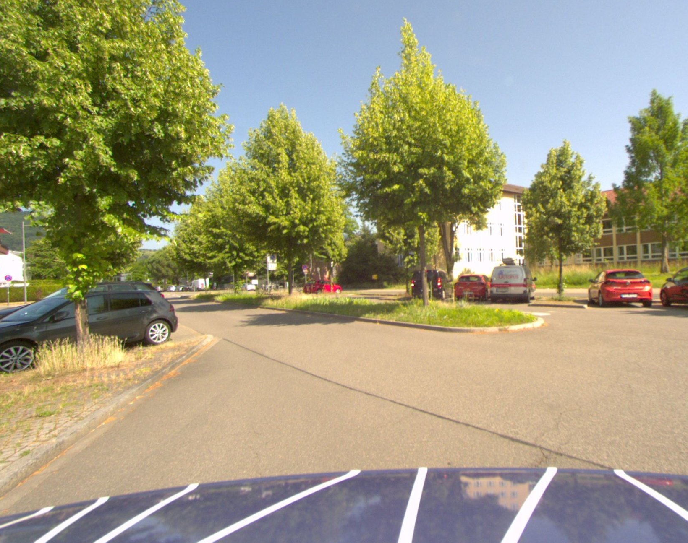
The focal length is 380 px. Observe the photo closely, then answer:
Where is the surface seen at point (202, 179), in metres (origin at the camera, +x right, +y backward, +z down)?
(-2.51, -7.97, -1.73)

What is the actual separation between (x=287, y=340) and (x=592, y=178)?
1359 cm

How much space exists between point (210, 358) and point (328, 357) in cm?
270

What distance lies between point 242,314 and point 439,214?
11817mm

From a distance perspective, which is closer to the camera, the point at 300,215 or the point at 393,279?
the point at 300,215

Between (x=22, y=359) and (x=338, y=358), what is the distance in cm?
589

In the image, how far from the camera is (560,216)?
46.0 ft

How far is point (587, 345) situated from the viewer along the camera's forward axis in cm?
650

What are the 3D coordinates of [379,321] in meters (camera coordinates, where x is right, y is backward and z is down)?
(1.17, -11.48, 1.51)

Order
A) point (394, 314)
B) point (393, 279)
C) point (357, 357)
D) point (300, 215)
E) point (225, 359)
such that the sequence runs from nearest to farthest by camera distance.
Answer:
point (357, 357)
point (225, 359)
point (394, 314)
point (300, 215)
point (393, 279)

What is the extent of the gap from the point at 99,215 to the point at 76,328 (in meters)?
3.56

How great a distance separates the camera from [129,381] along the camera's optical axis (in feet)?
23.1

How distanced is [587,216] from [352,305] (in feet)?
34.5

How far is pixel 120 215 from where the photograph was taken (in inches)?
298

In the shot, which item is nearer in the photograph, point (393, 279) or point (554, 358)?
point (554, 358)

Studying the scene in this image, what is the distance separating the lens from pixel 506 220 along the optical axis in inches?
1972

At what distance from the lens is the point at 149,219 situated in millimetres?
7983

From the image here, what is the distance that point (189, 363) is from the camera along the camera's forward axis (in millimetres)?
8589

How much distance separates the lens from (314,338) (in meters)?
10.3

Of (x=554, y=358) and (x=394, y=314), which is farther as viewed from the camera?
(x=394, y=314)

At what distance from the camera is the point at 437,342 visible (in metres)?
8.23

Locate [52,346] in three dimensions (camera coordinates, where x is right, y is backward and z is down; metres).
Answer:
(-5.59, -9.00, 1.51)

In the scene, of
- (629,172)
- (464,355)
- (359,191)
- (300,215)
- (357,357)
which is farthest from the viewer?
(629,172)
